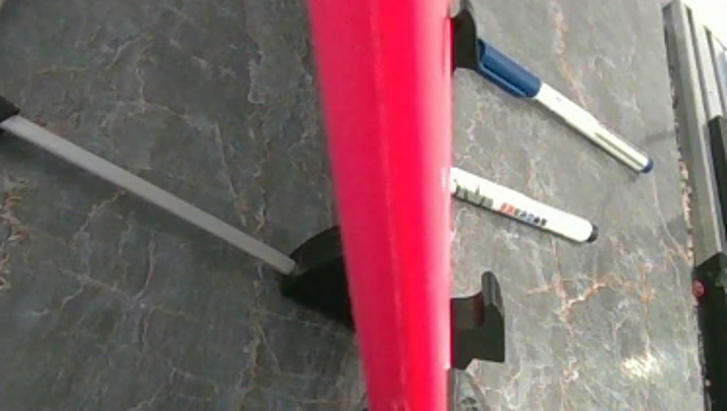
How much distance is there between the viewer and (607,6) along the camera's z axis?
24.61 inches

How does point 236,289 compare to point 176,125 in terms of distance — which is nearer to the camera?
point 236,289

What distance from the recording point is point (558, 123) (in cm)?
44.2

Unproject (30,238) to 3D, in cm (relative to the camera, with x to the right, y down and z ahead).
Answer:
(-7.5, 0.8, 19.8)

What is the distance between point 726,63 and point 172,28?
2.127ft

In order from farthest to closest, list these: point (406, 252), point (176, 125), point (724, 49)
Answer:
point (724, 49) > point (176, 125) > point (406, 252)

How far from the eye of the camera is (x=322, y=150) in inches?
11.50

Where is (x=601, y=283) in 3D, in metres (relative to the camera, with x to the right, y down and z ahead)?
(0.108, 0.035, 0.375)

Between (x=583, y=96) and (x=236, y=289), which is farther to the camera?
(x=583, y=96)

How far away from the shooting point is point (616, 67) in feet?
1.844

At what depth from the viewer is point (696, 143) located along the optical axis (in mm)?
584

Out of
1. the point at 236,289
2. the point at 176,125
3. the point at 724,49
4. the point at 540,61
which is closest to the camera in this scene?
the point at 236,289

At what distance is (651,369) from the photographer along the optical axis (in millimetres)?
361

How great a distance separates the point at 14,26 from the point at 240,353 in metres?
0.104

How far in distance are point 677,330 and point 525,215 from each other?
4.55 inches

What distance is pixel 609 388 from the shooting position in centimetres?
32.8

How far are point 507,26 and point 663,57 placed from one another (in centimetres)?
25.1

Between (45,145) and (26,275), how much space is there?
37 mm

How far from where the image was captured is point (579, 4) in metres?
0.579

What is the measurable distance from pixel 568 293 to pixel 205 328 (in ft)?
0.604

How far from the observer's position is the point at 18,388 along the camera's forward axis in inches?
6.93

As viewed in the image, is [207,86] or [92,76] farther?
[207,86]

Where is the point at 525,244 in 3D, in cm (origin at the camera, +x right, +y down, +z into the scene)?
(6.8, 1.6, 34.8)
